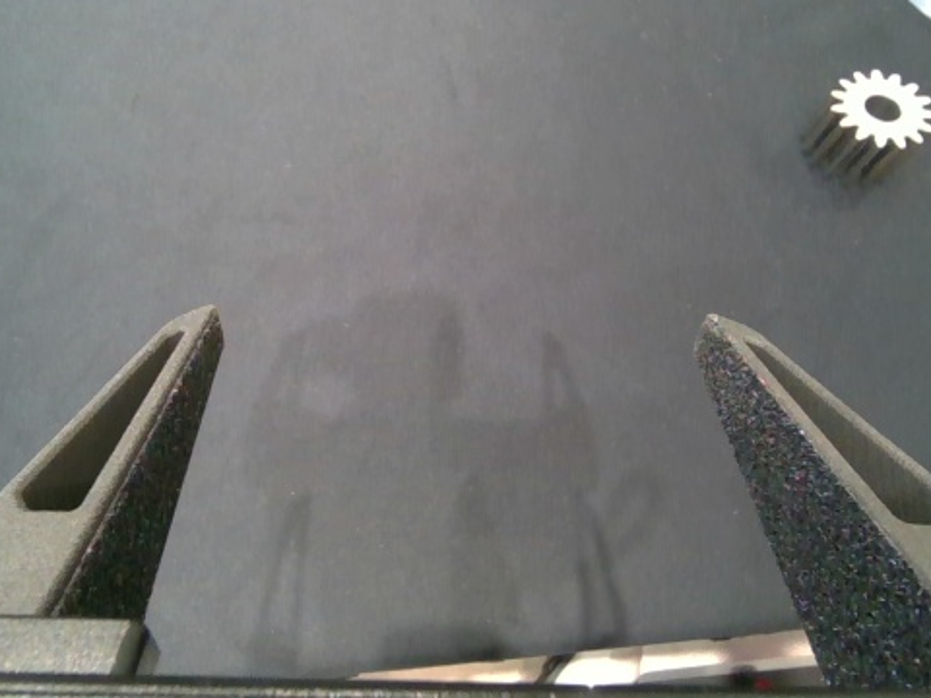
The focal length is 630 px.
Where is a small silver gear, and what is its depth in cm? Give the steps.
Location: (879, 115)
Opposite edges: (831, 104), (906, 148)
Span in the image = √((906 − 831)² + (148 − 104)²) = 87 px
Actual span ≈ 3.4 cm
Distance = focal length × actual span / span in the image = 630 × 3.4 / 87 = 24.6 cm
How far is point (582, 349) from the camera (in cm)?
25.5
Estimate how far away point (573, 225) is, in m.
0.275
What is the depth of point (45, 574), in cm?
6.7
